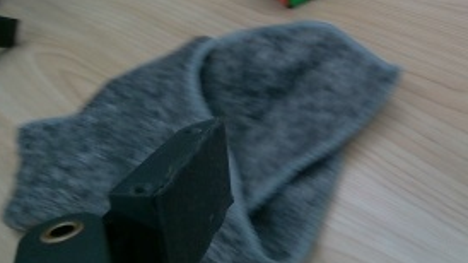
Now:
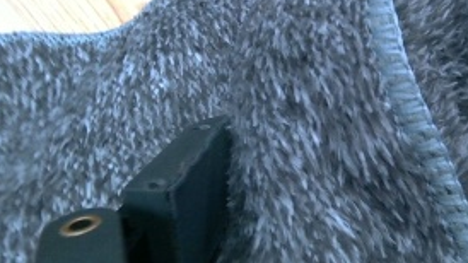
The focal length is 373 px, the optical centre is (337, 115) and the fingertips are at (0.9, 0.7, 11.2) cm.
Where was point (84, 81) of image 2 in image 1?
[67, 139]
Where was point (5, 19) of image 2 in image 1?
[21, 115]
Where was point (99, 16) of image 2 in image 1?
[75, 106]
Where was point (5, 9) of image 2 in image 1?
[22, 110]
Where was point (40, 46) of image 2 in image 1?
[43, 125]
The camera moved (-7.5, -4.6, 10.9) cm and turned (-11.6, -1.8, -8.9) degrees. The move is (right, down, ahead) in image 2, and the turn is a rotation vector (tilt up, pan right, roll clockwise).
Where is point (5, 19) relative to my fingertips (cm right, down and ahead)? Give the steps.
Same point in image 1: (21, 115)
Lens distortion: small, but the shift is too small to rely on once the turn is undone
Depth: about 14.0 cm
Right of the camera: about -12.6 cm
Down from the camera: about -3.7 cm
Offset = (right, down, depth) - fingertips = (-12.6, -3.7, 14.0) - (0.9, 0.7, 11.2) = (-13.5, -4.4, 2.8) cm
Between the fingers? no
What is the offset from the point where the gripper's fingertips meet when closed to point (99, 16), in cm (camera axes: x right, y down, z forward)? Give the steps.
Same point in image 1: (75, 106)
Lens distortion: small
Corrected for the turn = (75, 106) rotated by (11.6, 1.8, 8.9) degrees = (93, -10)
Disparity in y = -10 - 16 = -26 px
Pixels from centre = -10 - 115 = -125 px
Depth = (focal length * move down - pixels from centre * move ahead) / disparity = (373 * (-4.6) - (-125) * 10.9) / (-26) = (-1715.8 - (-1362.5)) / (-26) = -353.3 / (-26) = 13.6 cm
Right of the camera = (x - centre x) * depth / focal length = (99 - 337) * 13.6 / 373 = -8.7 cm
Down from the camera = (y - centre y) * depth / focal length = (16 - 115) * 13.6 / 373 = -3.6 cm
Offset = (right, down, depth) - fingertips = (-8.7, -3.6, 13.6) - (0.9, 0.7, 11.2) = (-9.6, -4.3, 2.4) cm
Between the fingers? no
